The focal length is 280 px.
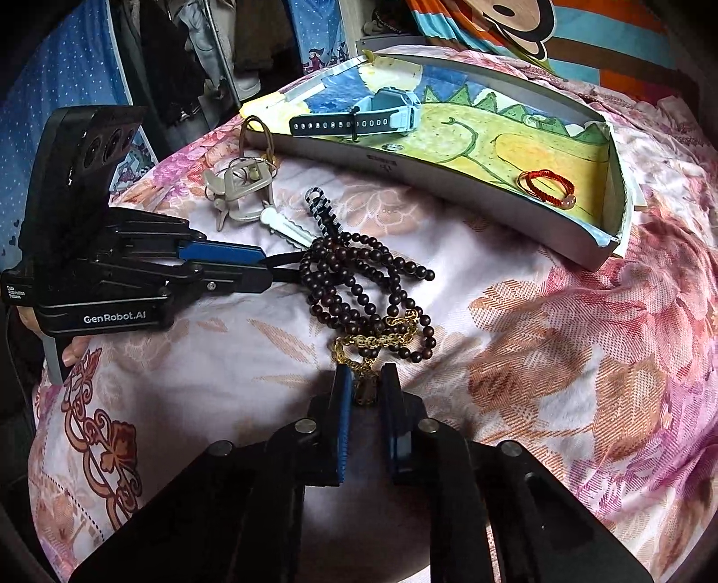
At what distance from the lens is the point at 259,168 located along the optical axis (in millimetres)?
184

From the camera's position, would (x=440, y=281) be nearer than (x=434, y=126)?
Yes

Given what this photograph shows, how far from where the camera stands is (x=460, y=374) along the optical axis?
105 mm

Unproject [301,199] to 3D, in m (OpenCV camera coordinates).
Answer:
(-0.044, -0.077, 0.192)

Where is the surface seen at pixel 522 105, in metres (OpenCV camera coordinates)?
(0.194, -0.237, 0.225)

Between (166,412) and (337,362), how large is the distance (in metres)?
0.080

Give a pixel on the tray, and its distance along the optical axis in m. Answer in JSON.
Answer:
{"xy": [494, 197], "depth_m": 0.140}

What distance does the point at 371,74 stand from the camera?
0.980 ft

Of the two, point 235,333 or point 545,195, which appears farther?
point 545,195

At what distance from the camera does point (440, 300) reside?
0.145 m

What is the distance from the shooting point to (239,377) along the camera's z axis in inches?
4.27

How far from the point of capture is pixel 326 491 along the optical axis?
0.078m

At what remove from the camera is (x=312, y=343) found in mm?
128

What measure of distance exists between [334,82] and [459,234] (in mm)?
304

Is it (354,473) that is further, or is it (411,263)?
(411,263)

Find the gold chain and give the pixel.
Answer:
(382, 341)

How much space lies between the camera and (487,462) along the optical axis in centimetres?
6.5

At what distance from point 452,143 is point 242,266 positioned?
0.197 meters
